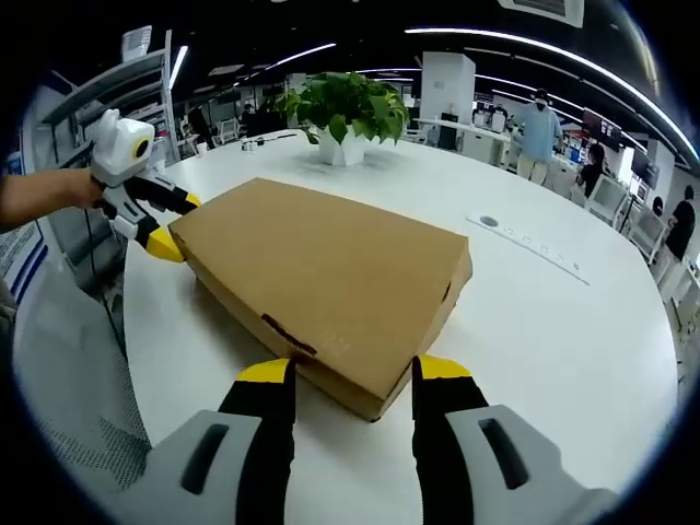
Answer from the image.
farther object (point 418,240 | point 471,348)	point 471,348
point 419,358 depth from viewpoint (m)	0.10
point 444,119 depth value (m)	4.17
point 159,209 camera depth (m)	0.23
